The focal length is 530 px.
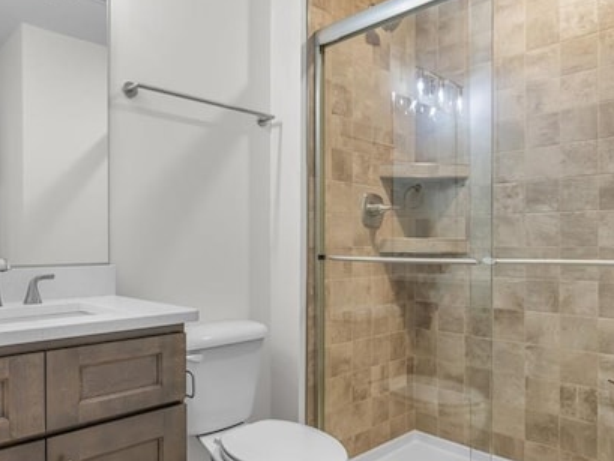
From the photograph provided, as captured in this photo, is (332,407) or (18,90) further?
(332,407)

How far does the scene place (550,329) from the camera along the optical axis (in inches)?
91.8

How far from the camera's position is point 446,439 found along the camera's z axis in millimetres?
2094

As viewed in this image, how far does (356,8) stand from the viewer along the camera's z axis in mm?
2518

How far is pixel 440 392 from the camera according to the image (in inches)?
84.5

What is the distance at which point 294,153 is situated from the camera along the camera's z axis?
7.37 feet

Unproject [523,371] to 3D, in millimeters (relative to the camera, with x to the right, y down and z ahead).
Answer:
(996, 652, 2396)

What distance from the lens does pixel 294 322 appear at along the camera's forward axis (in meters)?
2.21

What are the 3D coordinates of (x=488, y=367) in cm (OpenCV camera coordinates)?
(71, 54, 204)

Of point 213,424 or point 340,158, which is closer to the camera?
point 213,424

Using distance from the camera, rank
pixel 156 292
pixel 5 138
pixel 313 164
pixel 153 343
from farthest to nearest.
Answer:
pixel 313 164, pixel 156 292, pixel 5 138, pixel 153 343

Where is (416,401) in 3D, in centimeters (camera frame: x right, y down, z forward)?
(47, 74, 223)

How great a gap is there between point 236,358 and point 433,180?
1012mm

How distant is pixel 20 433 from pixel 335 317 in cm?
140

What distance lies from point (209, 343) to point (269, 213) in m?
0.69

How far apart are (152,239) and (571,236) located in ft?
5.73

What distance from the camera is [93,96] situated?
177 cm

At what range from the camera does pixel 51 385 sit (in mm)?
1128

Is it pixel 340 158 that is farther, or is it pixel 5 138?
pixel 340 158

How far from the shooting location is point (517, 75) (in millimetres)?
2443

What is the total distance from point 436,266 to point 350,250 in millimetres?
370

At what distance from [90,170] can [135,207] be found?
0.21 meters

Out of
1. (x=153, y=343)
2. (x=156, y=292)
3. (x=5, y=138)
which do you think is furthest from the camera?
(x=156, y=292)
